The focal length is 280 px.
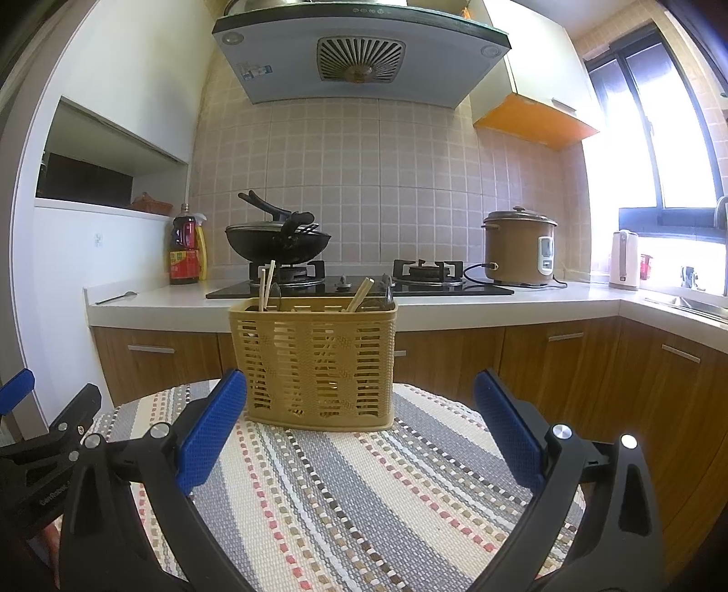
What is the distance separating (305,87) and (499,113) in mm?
793

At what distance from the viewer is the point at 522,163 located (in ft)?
3.498

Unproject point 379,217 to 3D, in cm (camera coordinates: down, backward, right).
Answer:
(-30.5, -105.8, 6.6)

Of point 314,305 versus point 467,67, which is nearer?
point 314,305

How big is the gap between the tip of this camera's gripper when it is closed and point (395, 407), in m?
0.247

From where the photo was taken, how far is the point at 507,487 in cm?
18.9

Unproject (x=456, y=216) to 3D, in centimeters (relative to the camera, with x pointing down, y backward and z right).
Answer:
(-33.1, -108.3, 39.0)

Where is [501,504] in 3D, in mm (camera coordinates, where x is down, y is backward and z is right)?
(181, -170, 120)

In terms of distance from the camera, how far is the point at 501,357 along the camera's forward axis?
0.560 m

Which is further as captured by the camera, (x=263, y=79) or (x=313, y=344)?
(x=263, y=79)

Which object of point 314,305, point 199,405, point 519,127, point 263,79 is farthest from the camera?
point 519,127

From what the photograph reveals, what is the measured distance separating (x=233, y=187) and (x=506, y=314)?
1050mm

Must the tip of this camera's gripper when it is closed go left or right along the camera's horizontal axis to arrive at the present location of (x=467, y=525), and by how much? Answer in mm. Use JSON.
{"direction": "right", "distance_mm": 84}

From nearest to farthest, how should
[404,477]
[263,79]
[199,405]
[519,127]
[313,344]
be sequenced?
[199,405] → [404,477] → [313,344] → [263,79] → [519,127]

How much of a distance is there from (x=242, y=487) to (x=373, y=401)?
0.557 ft

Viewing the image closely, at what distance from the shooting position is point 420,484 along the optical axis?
0.699 feet

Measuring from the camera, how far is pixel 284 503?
7.47 inches

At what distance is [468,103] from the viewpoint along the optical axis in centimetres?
100.1

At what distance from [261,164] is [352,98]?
0.470 metres

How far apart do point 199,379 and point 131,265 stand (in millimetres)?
470

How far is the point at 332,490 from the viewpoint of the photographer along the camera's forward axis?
0.210 metres

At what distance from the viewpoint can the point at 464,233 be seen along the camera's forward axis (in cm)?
109.7

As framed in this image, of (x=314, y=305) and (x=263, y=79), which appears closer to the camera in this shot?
(x=314, y=305)

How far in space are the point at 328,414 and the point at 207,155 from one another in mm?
1156

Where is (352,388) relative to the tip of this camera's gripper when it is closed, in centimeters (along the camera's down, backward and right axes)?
(6.2, -16.2, -1.2)

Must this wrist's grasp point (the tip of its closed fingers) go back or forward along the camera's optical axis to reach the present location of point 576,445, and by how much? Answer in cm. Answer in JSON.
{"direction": "back", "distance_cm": 7.5}

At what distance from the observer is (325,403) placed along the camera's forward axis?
0.295 meters
